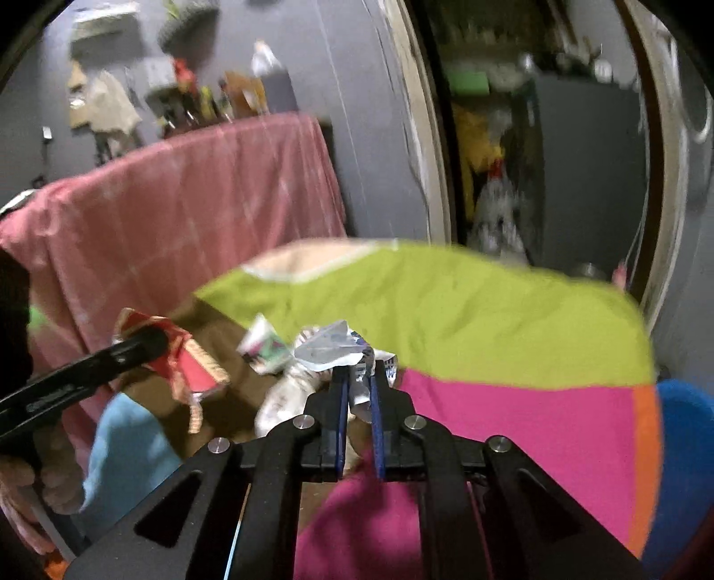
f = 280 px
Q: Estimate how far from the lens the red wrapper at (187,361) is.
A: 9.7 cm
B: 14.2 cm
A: B
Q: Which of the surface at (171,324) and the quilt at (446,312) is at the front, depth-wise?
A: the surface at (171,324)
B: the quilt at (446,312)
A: A
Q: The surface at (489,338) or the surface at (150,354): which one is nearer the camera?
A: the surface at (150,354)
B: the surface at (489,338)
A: A
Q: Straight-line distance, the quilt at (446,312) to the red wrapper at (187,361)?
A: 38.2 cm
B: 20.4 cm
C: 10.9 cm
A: B
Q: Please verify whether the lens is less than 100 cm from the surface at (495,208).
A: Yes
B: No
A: B
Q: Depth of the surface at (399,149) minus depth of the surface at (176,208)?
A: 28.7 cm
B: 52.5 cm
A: A
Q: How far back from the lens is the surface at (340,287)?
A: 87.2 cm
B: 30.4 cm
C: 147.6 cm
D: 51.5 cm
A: B
